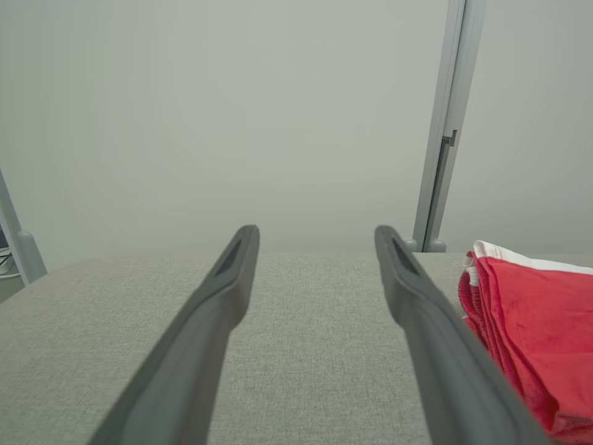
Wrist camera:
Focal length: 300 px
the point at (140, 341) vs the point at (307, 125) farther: point at (307, 125)
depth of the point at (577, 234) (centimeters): 69
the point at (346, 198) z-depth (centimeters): 70
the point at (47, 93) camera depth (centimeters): 67
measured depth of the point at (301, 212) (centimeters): 73
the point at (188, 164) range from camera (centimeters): 71
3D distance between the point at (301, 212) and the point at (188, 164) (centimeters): 28
